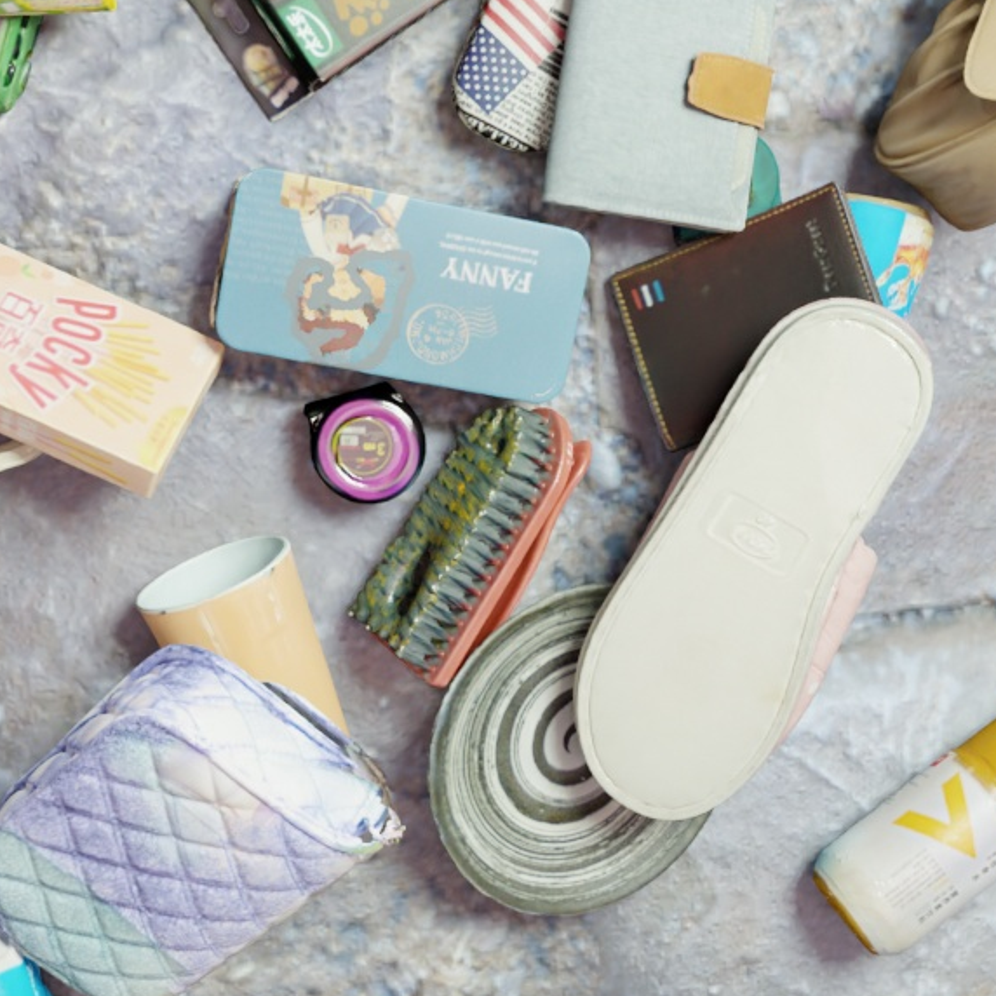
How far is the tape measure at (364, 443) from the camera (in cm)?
78.4
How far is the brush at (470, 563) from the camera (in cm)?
79.5
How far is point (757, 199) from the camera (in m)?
0.782
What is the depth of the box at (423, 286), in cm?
76.3
